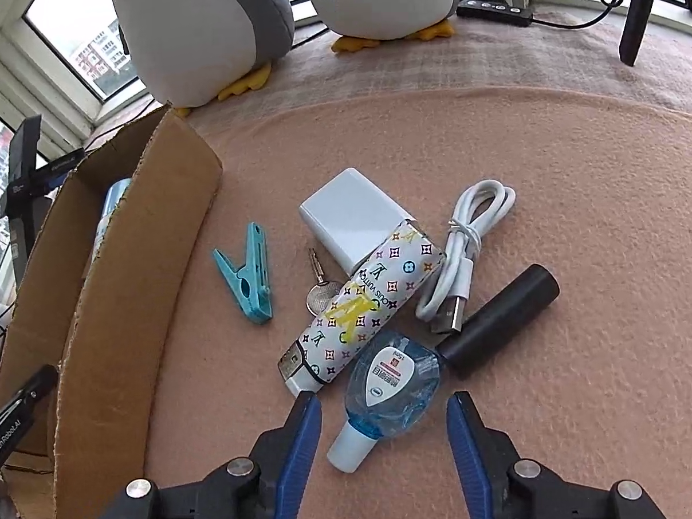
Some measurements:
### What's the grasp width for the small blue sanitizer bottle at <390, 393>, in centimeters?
Approximately 2.7 cm.

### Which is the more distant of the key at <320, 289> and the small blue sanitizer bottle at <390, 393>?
The key is deeper.

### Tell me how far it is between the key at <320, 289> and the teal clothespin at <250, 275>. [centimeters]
Just about 3.7 cm.

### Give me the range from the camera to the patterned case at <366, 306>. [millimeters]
Depth: 129 mm.

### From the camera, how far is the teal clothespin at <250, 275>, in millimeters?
Approximately 162 mm.

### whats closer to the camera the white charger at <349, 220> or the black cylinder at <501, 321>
The black cylinder is the nearer one.

